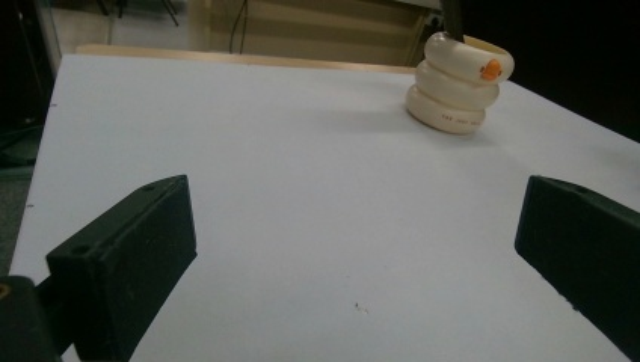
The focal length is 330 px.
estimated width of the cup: 10 cm.
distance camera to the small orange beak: 35 cm.
